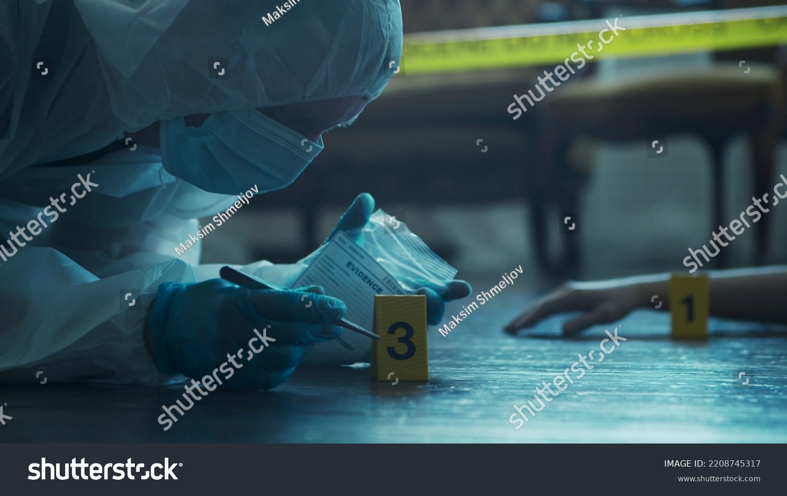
Of the spot at pixel x=146, y=45 and the spot at pixel x=702, y=324, nearest the camera position is the spot at pixel x=146, y=45.
The depth of the blue surgical face mask is 117.9 cm.
When the spot at pixel x=773, y=293 and the spot at pixel x=81, y=114 are compared by distance to the camera, the closer is the spot at pixel x=81, y=114.
Looking through the camera, the blue latex glove at x=231, y=327 is about 103.7 cm away.
Measured point to point, the blue latex glove at x=231, y=327 and the yellow evidence marker at x=400, y=338 are 17.9 cm apart.
The estimated distance from the spot at pixel x=773, y=293 to the blue surgical face mask at x=236, y=152 is 73.9 cm.
The yellow evidence marker at x=400, y=338 sits 113.6 cm from the camera.
The spot at pixel x=702, y=324 and the spot at pixel x=81, y=114 sit about 81.2 cm from each other.
